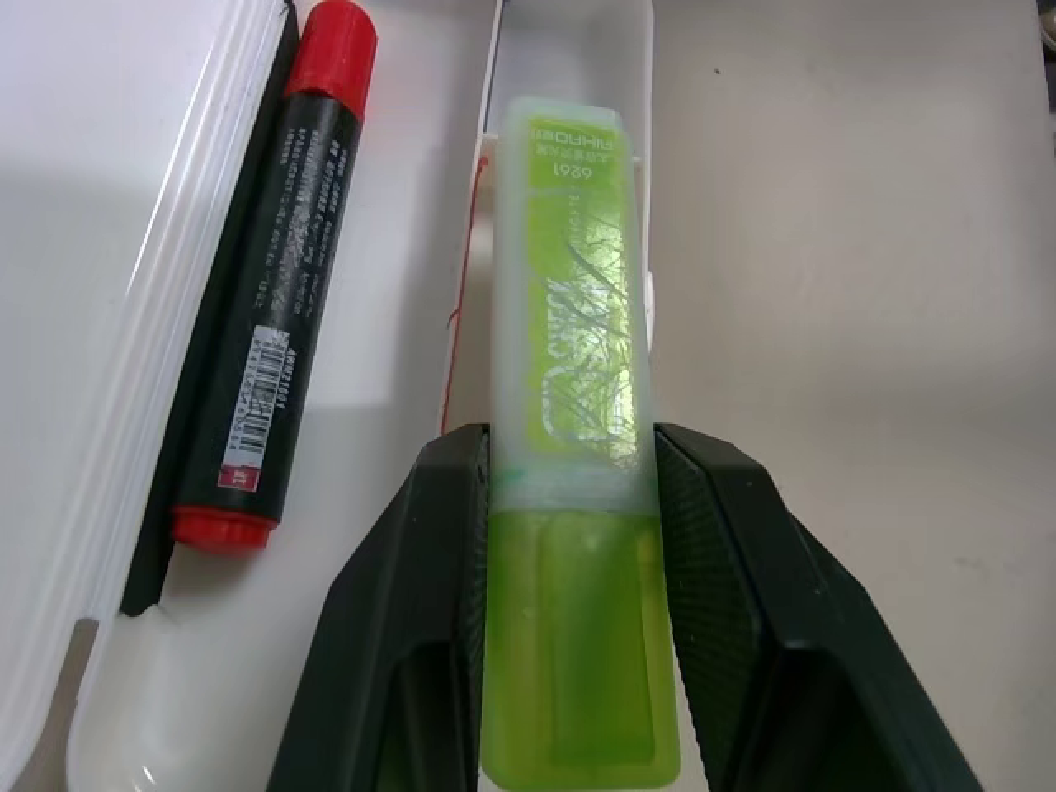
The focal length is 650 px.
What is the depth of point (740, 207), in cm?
15.0
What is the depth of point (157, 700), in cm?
10.6
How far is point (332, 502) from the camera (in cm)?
11.9
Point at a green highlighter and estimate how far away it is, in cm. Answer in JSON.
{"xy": [576, 479], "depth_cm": 9.1}
